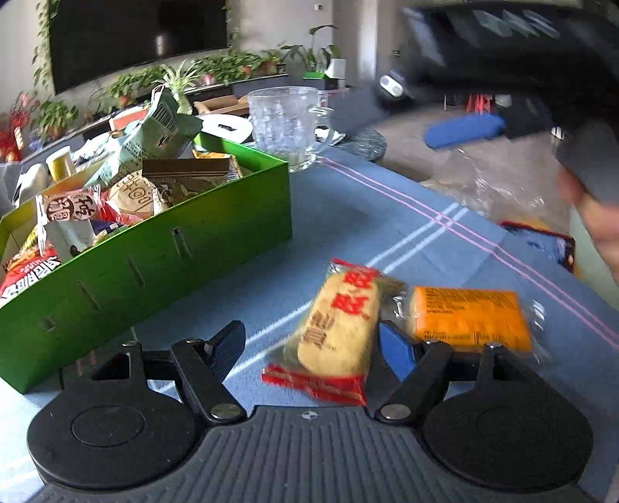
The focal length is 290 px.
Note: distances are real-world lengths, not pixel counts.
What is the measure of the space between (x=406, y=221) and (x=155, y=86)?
242.5cm

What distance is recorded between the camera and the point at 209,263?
0.199 metres

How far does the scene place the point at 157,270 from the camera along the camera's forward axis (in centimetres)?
17.1

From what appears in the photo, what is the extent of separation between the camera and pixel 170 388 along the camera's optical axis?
141mm

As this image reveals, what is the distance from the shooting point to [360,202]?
0.291 m

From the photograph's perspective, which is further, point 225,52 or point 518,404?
point 225,52

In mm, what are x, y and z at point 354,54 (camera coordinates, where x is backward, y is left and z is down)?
(-3475, -672, -3015)

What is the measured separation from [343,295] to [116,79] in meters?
2.581

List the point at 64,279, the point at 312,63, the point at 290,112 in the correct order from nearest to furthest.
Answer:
the point at 64,279 → the point at 290,112 → the point at 312,63

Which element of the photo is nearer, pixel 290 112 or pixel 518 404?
pixel 518 404

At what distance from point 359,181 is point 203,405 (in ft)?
1.008

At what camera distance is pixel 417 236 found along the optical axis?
0.807 ft

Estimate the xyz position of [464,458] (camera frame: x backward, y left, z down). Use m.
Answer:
(-0.040, -0.030, 0.038)

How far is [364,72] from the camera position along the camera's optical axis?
12.198 feet

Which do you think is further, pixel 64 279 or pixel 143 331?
pixel 143 331

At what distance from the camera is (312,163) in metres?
0.365

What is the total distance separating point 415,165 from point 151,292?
199.2 centimetres

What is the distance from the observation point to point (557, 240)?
1.012 ft

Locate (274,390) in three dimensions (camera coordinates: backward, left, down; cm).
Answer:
(-14.5, 1.8, 7.1)

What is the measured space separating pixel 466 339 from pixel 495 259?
134 mm

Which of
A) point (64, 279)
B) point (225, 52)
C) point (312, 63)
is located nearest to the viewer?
point (64, 279)

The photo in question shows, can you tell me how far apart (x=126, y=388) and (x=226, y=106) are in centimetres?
245.2

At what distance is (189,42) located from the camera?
1.832m
